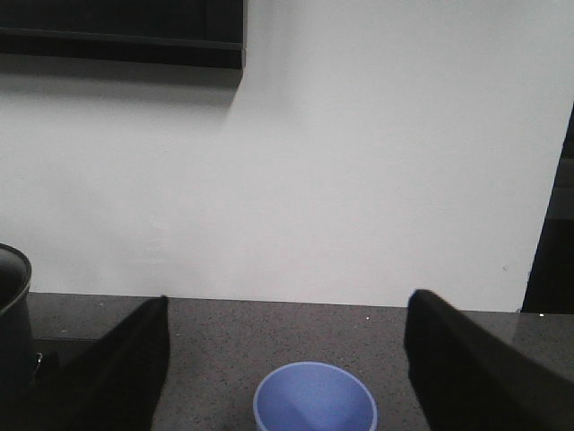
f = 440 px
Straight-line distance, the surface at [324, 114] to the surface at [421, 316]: 42.4 centimetres.
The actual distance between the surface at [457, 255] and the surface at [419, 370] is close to 50.0 centimetres.
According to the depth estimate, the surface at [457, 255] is 57.2 centimetres from the camera.
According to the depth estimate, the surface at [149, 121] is 50.7 centimetres from the camera.
